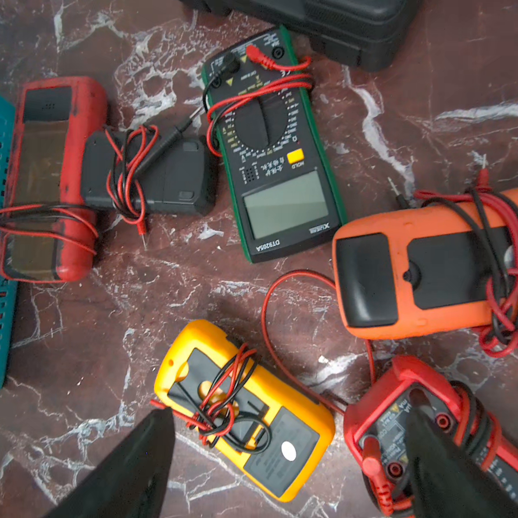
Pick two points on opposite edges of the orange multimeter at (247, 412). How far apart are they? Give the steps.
True size ≈ 13.7 cm
Opposite edges: (167, 352), (316, 465)
Apparent size = √((316 − 167)² + (465 − 352)²) = 187 px
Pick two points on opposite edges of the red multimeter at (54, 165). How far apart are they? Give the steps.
True size ≈ 18.4 cm
Opposite edges: (43, 282), (63, 77)
Apparent size = √((63 − 43)² + (282 − 77)²) = 206 px
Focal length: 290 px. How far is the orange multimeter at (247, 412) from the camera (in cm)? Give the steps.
Depth = focal length × true size / apparent size = 290 × 13.7 / 187 = 21.2 cm
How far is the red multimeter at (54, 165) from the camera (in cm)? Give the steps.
Depth = focal length × true size / apparent size = 290 × 18.4 / 206 = 25.9 cm
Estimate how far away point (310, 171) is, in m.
0.229
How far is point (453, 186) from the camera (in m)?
0.233
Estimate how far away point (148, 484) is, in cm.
8.2
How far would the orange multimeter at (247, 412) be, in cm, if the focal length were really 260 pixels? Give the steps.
Depth = focal length × true size / apparent size = 260 × 13.7 / 187 = 19.0 cm
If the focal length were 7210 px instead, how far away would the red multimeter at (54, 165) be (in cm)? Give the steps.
Depth = focal length × true size / apparent size = 7210 × 18.4 / 206 = 644.0 cm
